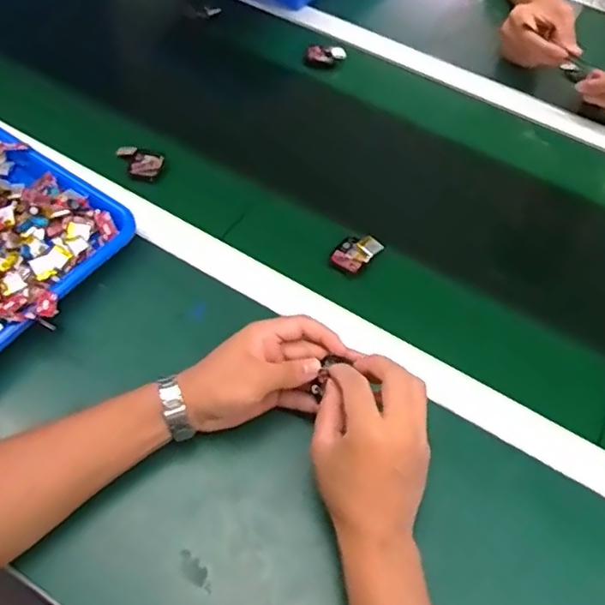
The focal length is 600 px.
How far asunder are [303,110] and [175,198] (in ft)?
0.81

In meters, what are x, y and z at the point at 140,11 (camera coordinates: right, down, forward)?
(-0.255, -0.457, 0.939)

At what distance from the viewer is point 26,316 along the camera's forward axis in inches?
20.06

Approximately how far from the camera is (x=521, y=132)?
86.4 centimetres

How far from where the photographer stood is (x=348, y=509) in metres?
0.40

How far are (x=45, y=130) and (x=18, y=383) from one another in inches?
24.07

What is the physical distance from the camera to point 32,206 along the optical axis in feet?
1.95

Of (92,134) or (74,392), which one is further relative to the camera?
(92,134)

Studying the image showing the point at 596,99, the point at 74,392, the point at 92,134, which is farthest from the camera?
the point at 92,134

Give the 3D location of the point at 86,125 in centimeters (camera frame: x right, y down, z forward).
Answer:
(-36.4, -29.9, 101.0)

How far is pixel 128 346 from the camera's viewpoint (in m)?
0.57

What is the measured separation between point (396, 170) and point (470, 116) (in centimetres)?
14.9

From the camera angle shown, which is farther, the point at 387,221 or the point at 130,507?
the point at 387,221

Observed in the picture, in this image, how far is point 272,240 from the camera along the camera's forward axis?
0.62 m

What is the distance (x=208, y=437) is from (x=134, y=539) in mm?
93

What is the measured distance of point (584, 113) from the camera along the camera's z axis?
0.80 m

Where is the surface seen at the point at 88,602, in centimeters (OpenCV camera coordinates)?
(-15.2, 21.3, 42.6)

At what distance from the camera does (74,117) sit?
1.00m

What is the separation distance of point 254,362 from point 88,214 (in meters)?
0.25

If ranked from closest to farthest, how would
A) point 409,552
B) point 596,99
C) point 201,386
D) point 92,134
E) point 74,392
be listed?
point 409,552
point 201,386
point 74,392
point 596,99
point 92,134

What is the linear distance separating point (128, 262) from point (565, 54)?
59.6cm

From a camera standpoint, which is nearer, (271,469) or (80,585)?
(80,585)

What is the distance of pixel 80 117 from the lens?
1.01 m
